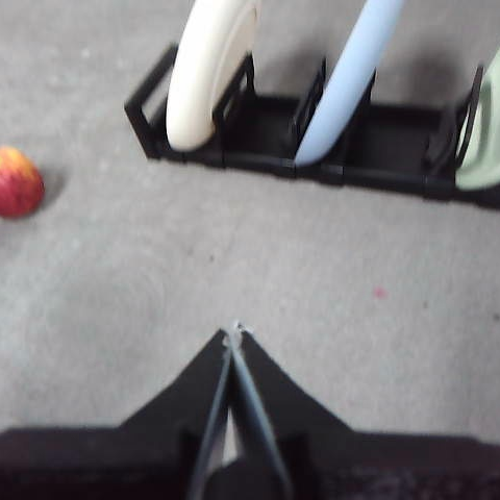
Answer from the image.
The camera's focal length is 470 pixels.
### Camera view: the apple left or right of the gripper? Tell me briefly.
left

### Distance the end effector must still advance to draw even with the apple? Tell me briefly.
14.6 inches from the fingertips.

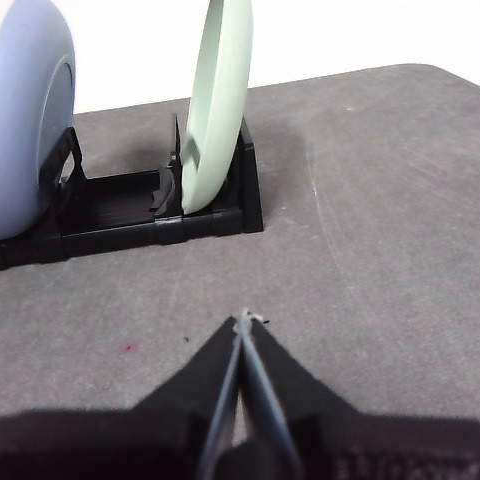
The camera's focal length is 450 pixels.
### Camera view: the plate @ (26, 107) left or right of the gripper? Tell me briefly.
left

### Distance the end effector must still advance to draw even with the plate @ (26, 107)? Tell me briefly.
7.6 inches from the fingertips.

